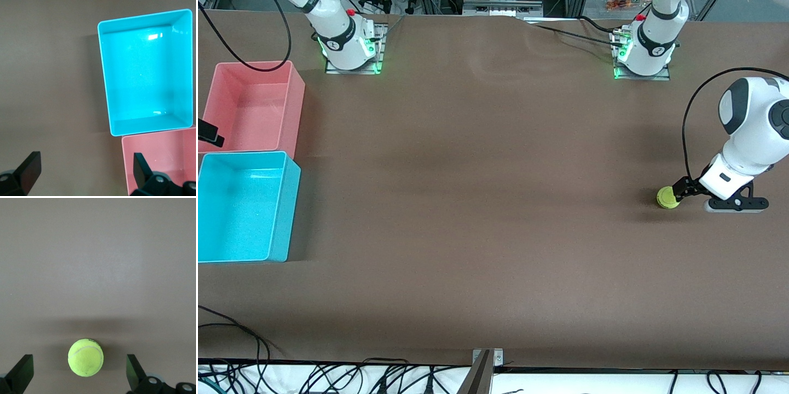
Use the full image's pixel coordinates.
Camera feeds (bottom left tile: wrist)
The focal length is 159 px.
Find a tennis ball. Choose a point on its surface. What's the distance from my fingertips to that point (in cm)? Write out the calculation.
Where the fingertips would meet: pixel (80, 357), depth ≈ 16.4 cm
Tennis ball: pixel (85, 357), depth ≈ 27.2 cm
Ahead = object depth - fingertip depth = 27.2 - 16.4 = 10.8 cm
Right of the fingertips ≈ 0.3 cm
Down from the fingertips ≈ 4.1 cm
Straight-line distance = sqrt(ahead^2 + right^2 + down^2) = sqrt(10.8^2 + 0.3^2 + 4.1^2) = 11.6 cm
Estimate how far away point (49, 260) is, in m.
0.32
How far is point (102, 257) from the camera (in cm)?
31.5
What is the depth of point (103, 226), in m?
0.31
